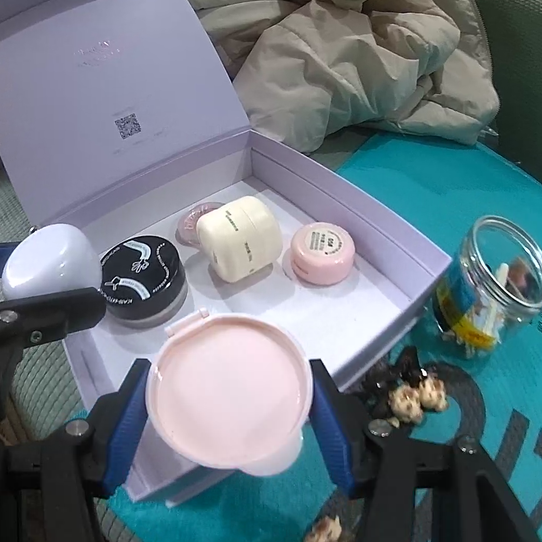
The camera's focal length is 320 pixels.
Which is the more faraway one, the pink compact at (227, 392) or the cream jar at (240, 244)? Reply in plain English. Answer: I'd go with the cream jar.
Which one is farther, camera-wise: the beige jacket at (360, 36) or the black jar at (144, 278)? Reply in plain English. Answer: the beige jacket
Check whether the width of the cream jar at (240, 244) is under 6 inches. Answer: Yep
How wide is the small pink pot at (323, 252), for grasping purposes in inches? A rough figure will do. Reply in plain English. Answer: Something like 2 inches.
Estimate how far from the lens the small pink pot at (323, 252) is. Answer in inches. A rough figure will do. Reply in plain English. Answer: The depth is 9 inches.
